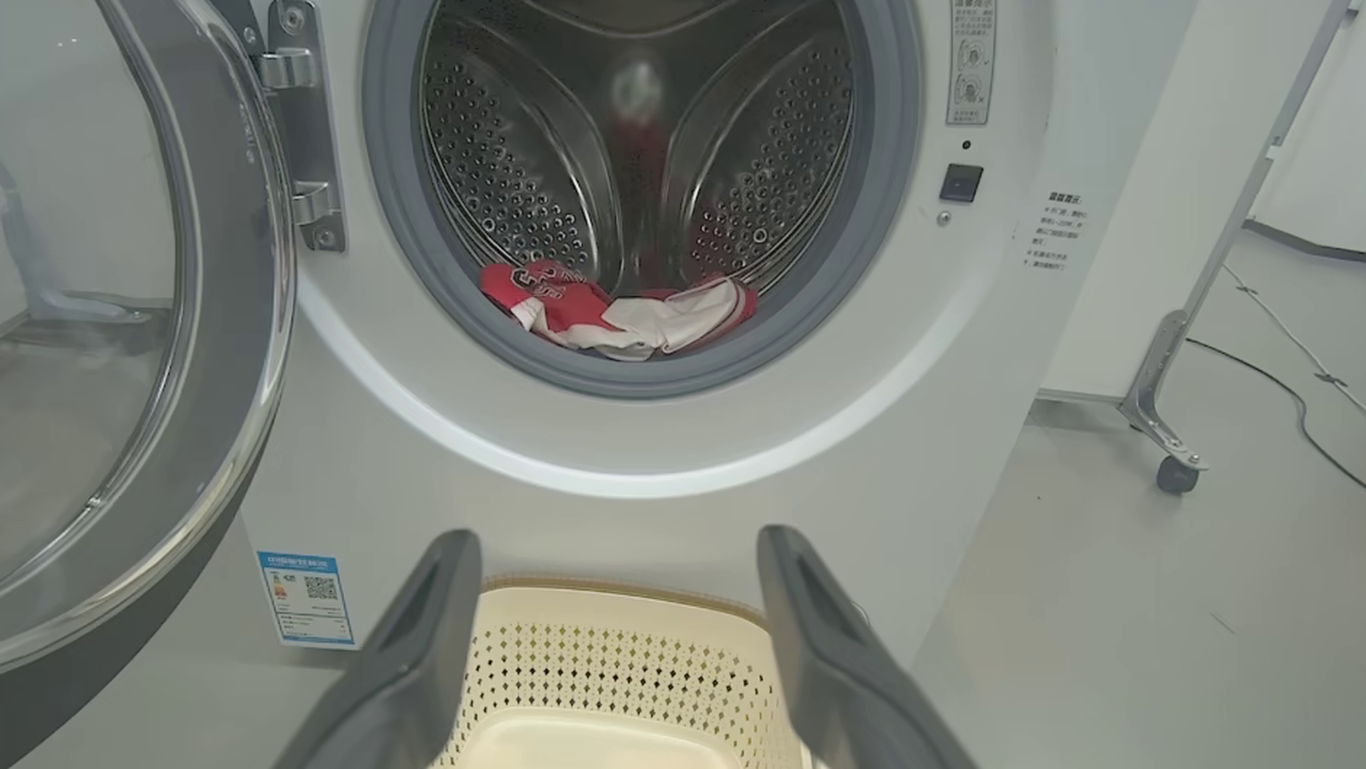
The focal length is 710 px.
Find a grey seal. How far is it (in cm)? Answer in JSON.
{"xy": [680, 376], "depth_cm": 46.8}
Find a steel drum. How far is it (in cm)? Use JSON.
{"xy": [637, 103], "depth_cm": 66.7}
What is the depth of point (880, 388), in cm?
46.2
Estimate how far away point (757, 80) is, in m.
0.66
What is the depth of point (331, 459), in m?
0.48
